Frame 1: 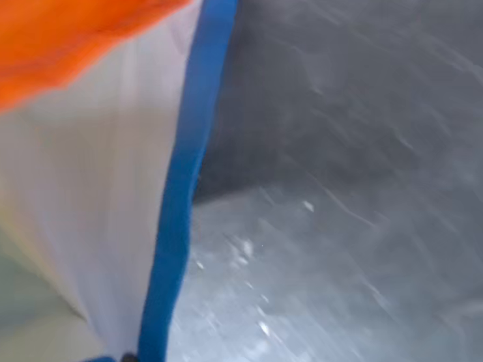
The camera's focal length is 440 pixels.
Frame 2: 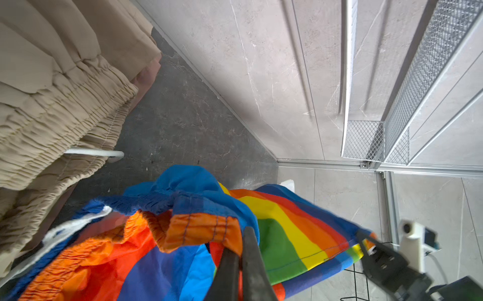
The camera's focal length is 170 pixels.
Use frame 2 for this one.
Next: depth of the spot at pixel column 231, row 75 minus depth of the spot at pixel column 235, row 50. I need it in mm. 66 millimeters farther.
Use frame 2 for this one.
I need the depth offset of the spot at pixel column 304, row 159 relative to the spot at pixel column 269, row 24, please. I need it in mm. Looks like 595 millimeters.
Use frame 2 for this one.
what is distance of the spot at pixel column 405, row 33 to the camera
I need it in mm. It's roughly 258 millimeters from the lens.
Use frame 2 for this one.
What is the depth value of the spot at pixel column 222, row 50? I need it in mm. 343 millimeters, roughly.
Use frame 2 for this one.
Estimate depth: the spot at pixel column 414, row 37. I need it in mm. Roughly 261 millimeters.
